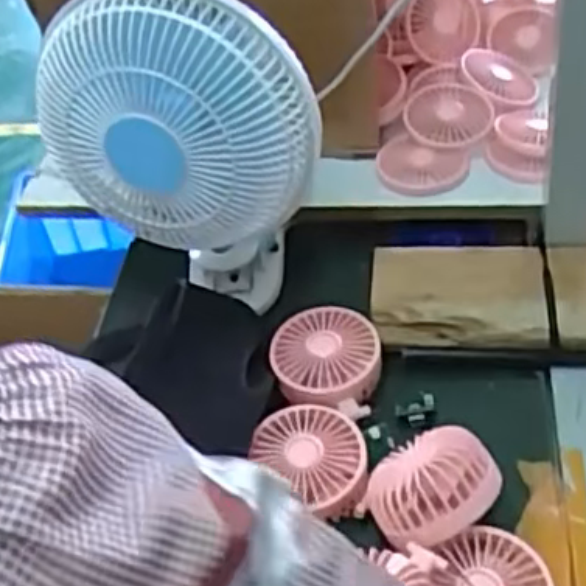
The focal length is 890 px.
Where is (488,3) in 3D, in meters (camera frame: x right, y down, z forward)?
(0.243, -0.357, 1.072)

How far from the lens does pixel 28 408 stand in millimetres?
272

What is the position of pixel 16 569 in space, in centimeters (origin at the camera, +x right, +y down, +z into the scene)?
(-7.7, 7.6, 25.6)

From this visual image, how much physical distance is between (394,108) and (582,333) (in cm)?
31.9

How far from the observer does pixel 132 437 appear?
11.93 inches

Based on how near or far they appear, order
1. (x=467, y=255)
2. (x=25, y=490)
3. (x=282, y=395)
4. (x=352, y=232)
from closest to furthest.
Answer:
(x=25, y=490) < (x=282, y=395) < (x=467, y=255) < (x=352, y=232)

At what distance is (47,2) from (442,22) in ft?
1.475

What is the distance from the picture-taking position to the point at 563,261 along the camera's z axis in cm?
75.9

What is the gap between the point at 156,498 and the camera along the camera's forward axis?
0.293m

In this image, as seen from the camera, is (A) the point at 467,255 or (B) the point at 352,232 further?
(B) the point at 352,232

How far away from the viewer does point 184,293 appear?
2.508ft

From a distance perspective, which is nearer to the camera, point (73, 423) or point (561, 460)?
point (73, 423)

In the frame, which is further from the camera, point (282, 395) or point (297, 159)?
point (282, 395)

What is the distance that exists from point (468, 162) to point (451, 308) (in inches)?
8.07

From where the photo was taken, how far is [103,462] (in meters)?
0.283

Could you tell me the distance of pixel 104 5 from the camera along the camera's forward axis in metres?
0.591

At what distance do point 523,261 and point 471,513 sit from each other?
0.838ft

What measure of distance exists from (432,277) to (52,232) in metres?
1.475

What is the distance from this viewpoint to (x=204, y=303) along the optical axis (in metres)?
0.767

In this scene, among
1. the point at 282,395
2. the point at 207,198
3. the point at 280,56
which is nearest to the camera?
the point at 280,56

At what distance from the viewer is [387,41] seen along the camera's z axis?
97.7 centimetres

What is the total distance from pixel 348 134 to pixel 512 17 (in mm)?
304

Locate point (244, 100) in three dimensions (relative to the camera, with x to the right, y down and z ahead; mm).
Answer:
(-33, -130, 590)
